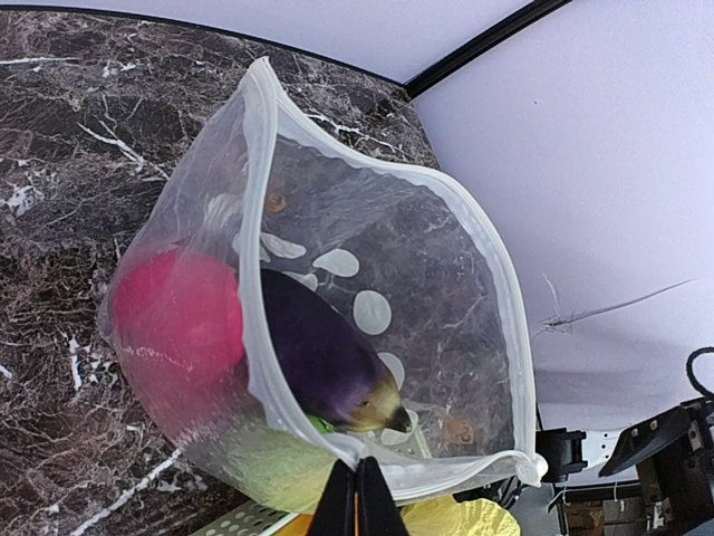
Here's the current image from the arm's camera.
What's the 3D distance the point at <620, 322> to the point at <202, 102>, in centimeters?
78 cm.

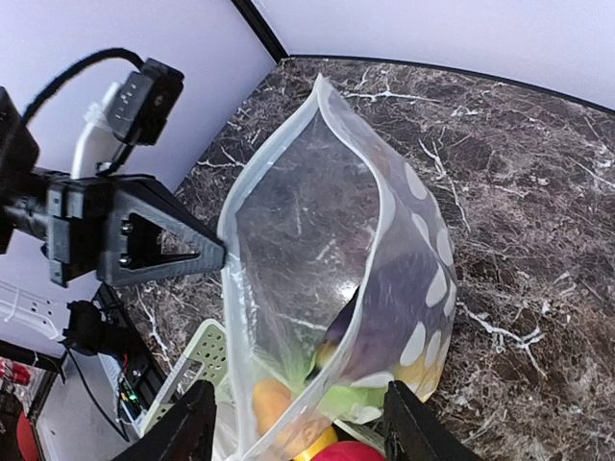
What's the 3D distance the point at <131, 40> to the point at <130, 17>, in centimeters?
5 cm.

